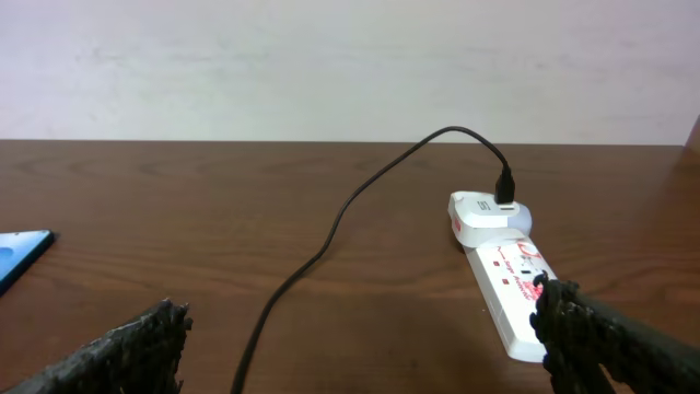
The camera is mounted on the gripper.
* **lateral gap from the fingertips to the phone:** left by 33.9 cm
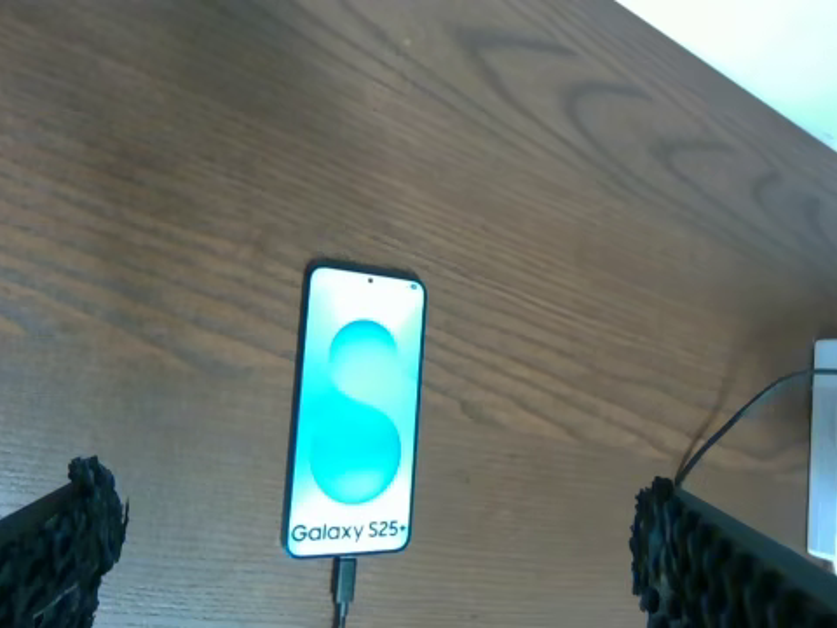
* **lateral gap from the fingertips to the phone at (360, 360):** left by 1.0 cm
